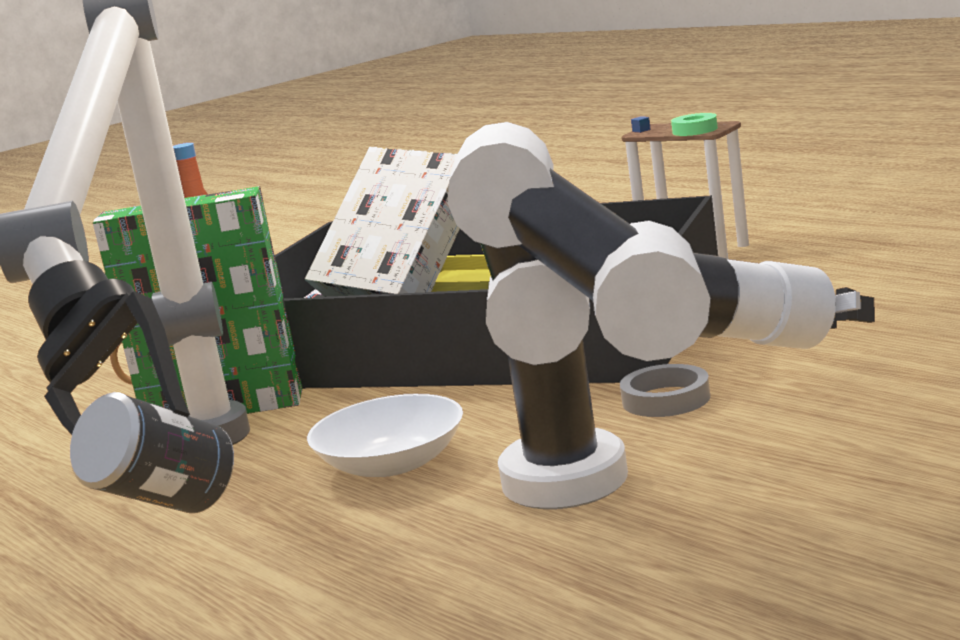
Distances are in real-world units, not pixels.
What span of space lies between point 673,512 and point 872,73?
2341 millimetres

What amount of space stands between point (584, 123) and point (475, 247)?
1322 mm

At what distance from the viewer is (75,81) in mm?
1382

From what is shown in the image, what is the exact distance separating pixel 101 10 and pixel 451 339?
550mm

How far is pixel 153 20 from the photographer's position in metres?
1.502

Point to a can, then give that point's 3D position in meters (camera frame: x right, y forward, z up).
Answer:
(151,454), at (-0.245, 1.023, -0.100)

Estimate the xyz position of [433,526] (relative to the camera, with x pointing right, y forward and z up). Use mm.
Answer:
(-45, 1320, -199)

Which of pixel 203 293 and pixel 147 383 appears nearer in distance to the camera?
pixel 203 293

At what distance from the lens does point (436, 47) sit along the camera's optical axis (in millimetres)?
5452

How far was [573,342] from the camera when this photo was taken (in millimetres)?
1268

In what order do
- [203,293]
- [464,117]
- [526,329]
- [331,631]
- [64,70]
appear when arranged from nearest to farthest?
[331,631], [526,329], [203,293], [464,117], [64,70]

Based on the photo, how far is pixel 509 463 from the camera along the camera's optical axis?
1.347 m

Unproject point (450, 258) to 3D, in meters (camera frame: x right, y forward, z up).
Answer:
(-0.041, 1.917, 0.086)

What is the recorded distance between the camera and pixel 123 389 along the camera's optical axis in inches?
73.91

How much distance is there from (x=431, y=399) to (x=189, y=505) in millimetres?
490

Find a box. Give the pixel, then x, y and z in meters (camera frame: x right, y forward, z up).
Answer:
(389,227), at (-0.118, 1.781, 0.120)

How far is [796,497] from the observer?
126.0cm

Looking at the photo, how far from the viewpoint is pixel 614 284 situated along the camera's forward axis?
3.754ft

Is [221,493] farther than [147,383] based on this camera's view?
No
